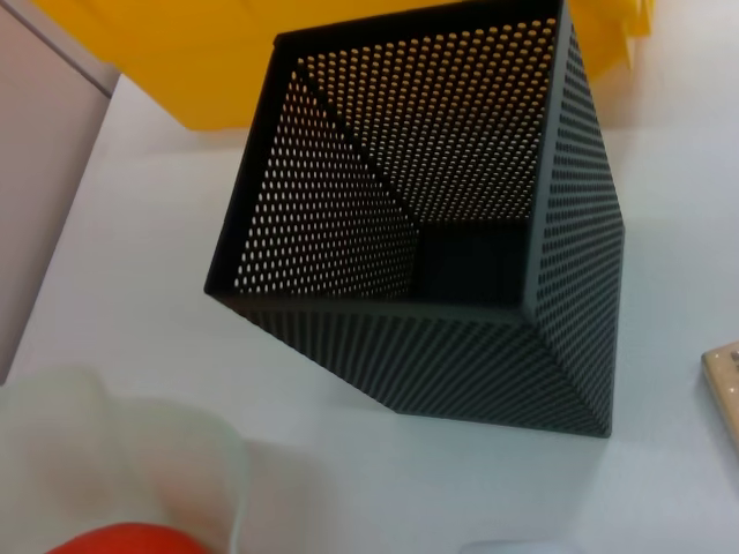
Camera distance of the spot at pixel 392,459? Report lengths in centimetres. about 23.6 centimetres
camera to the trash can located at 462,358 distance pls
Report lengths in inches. about 6.2 inches
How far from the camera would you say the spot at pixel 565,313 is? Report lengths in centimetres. about 15.1 centimetres
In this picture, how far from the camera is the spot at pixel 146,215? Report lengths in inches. about 13.3 inches
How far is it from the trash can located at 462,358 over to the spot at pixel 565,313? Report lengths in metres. about 0.024 metres
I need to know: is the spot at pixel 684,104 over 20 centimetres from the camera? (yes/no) yes
